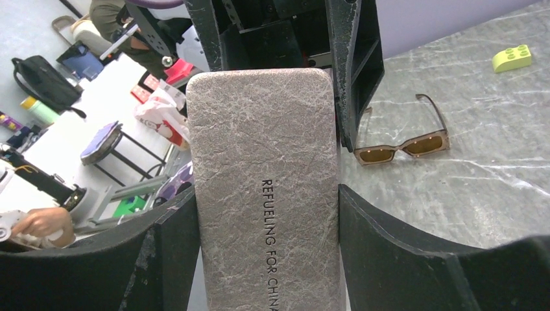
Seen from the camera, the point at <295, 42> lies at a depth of 197 mm.
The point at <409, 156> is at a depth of 465 mm.
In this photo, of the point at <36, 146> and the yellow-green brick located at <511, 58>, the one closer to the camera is the yellow-green brick located at <511, 58>.
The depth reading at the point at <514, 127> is 404 mm.
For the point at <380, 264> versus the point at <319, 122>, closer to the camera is the point at <380, 264>.
